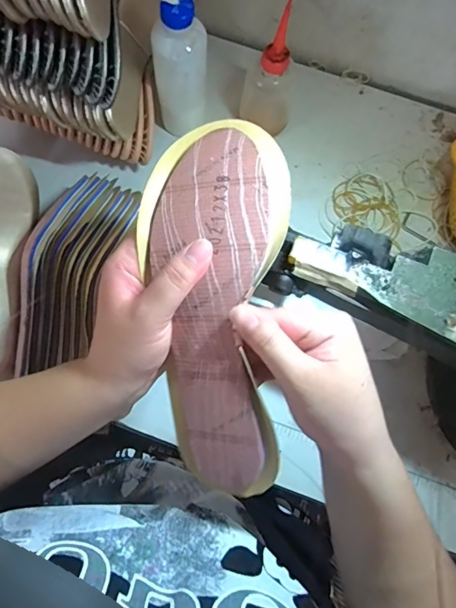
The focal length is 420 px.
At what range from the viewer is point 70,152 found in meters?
0.541

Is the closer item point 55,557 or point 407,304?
point 55,557

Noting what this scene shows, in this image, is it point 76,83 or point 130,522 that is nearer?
point 130,522

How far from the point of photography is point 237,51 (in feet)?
1.744

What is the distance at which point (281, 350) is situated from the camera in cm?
25.6

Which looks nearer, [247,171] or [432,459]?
[247,171]

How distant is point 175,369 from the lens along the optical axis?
0.294 metres

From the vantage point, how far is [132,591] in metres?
0.253

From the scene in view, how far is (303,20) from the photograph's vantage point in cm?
51.4

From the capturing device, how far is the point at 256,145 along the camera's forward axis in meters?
0.273

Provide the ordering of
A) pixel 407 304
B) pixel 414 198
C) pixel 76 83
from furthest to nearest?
pixel 414 198, pixel 76 83, pixel 407 304

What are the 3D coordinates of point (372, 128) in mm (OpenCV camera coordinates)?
(189, -231, 552)

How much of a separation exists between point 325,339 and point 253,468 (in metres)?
0.101

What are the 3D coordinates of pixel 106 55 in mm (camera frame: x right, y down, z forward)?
(-103, -212, 352)

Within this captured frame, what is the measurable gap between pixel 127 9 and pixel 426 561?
0.573m

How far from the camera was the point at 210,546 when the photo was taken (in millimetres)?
305

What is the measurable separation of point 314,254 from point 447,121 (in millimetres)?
371

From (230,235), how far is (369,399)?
13.2cm

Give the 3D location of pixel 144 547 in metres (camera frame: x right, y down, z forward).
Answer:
(-0.056, 0.164, 0.283)

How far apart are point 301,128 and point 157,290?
0.393 m

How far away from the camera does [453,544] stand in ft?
1.528

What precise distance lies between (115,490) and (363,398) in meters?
0.251

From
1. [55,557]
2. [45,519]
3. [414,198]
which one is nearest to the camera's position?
[55,557]
